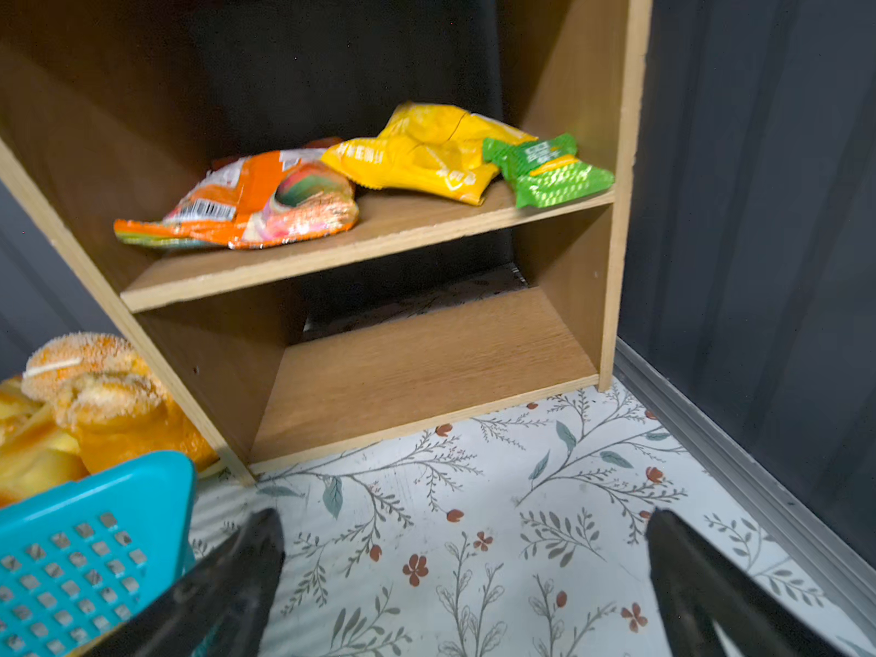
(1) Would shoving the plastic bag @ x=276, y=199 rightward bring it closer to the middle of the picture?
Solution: yes
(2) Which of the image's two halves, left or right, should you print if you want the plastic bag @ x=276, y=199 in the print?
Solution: left
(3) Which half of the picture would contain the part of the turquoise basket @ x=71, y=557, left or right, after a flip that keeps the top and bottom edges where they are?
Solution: right
